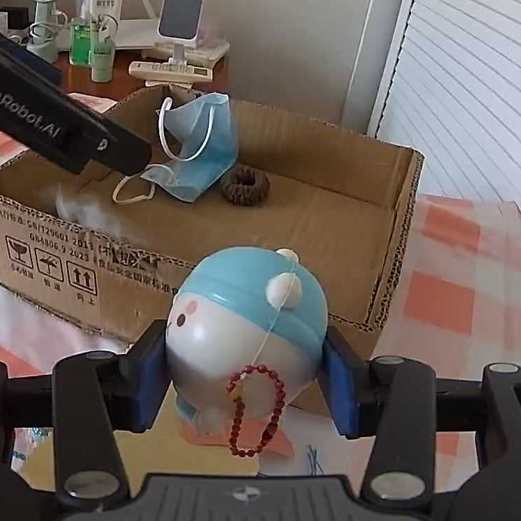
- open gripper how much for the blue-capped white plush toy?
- 4.0 cm
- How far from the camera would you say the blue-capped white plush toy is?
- 12.2 cm
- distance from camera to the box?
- 26.9 cm
